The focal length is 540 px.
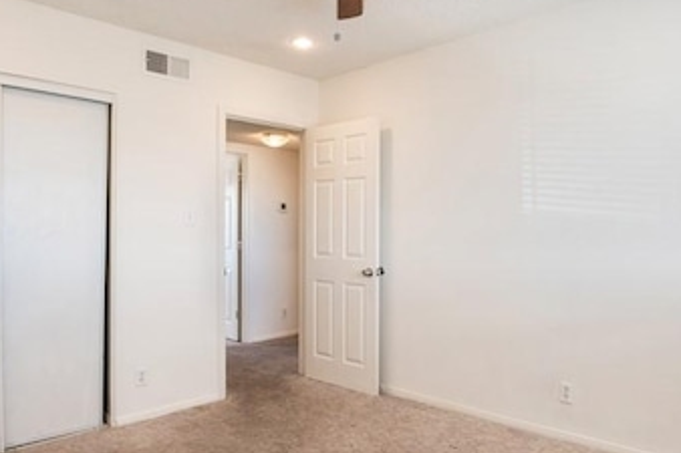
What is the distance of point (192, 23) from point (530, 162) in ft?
7.52

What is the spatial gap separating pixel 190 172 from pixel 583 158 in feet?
8.54

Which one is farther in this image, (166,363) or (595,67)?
(166,363)

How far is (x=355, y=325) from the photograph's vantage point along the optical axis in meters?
4.25

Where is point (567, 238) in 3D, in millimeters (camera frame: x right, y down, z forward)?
(1365, 75, 3151)

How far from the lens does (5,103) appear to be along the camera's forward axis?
3.27 meters

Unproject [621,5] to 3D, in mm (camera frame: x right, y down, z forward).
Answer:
(1569, -1226, 2928)

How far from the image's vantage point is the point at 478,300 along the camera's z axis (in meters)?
3.60

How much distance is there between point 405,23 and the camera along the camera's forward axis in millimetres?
3444

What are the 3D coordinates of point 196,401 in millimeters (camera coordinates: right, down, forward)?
(-996, 1243, 3915)

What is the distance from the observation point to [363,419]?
356cm

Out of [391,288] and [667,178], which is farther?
[391,288]

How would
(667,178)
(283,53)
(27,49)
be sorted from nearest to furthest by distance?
(667,178) → (27,49) → (283,53)

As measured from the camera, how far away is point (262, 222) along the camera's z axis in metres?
6.32

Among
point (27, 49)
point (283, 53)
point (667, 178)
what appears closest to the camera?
point (667, 178)

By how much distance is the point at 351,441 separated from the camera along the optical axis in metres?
3.18

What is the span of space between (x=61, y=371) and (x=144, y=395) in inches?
20.6

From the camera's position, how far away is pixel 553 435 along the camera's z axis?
3161 mm

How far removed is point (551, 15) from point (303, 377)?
3.30m

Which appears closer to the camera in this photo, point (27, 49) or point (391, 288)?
point (27, 49)

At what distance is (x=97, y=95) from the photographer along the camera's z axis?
3.57 m

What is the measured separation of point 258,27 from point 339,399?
2.63m

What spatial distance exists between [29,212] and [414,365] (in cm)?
269
